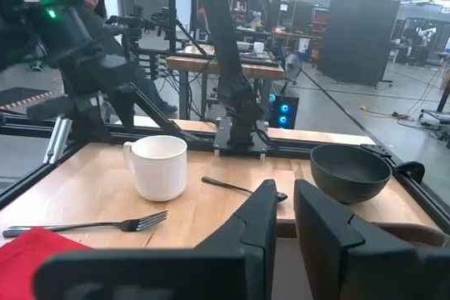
1. To centre the fork at 133,225 in the shot, which way should the camera pan, left or right?
left
2. If a perception system reported the fork at 133,225's side relative to the gripper in the camera view with left and right swapped by a bug, which side would it report, left or right?
right
3. After exchanging the two side halves of this picture, would the left half contain the part of the napkin at 22,254?
no
4. After spinning the image a full circle, would the napkin at 22,254 lie right or left of centre?
left
